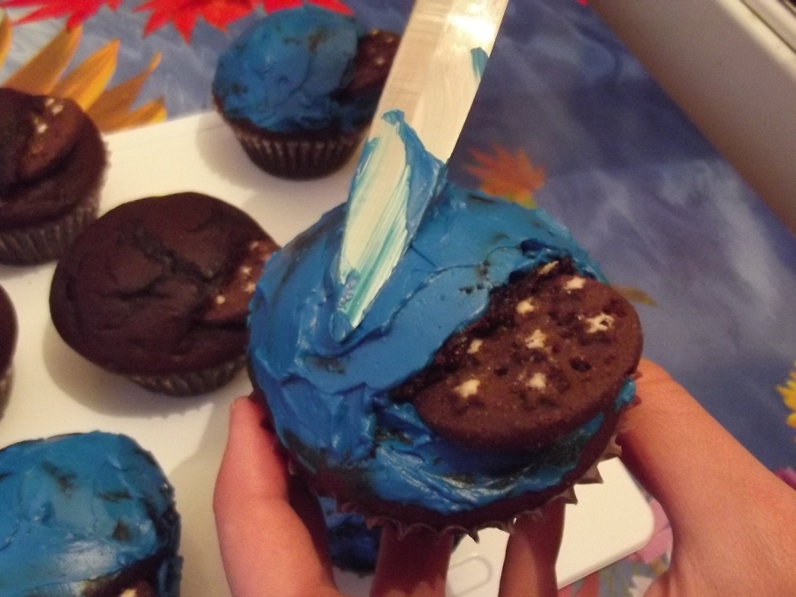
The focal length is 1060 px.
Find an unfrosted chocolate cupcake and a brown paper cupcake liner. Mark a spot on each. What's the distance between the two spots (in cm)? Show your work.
Unfrosted chocolate cupcake: pixel (162, 292), depth ≈ 26.3 cm
Brown paper cupcake liner: pixel (500, 525), depth ≈ 20.5 cm
Offset in the image plane ≈ 9.1 cm
Depth offset = 26.3 - 20.5 = 5.8 cm
Straight-line distance = √(offset in the image plane² + depth offset²) = √(9.1² + 5.8²) = 10.8 cm
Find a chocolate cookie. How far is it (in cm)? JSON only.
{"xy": [530, 363], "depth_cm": 18.6}
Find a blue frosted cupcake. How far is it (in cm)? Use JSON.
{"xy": [447, 364], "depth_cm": 18.8}
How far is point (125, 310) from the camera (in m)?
0.263
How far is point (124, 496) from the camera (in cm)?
23.2
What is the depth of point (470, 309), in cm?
18.7
